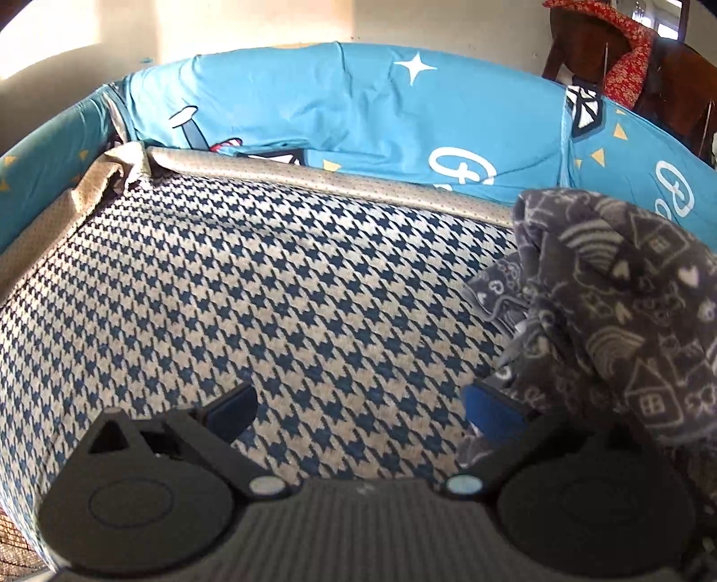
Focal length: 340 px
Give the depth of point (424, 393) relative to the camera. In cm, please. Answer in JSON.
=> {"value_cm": 23.7}
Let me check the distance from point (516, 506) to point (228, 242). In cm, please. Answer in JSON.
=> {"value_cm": 33.1}
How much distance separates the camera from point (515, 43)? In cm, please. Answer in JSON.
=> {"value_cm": 90.5}
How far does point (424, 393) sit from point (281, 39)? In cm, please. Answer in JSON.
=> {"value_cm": 84.5}
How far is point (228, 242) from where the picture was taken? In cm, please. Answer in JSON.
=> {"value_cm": 31.5}
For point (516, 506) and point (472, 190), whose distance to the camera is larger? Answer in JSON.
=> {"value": "point (472, 190)"}
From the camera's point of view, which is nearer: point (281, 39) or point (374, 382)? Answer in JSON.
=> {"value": "point (374, 382)"}
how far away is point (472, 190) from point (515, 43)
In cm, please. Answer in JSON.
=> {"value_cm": 117.0}
